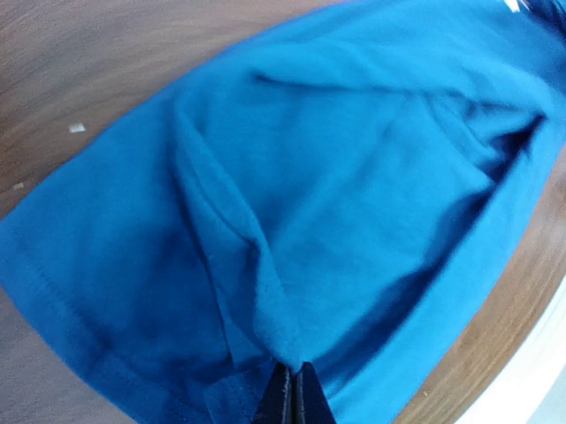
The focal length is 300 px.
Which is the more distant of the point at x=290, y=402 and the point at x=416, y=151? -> point at x=416, y=151
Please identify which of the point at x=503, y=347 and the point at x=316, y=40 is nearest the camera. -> point at x=316, y=40
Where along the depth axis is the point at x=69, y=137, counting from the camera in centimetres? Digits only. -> 10.1
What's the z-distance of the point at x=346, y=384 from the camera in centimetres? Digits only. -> 11.8
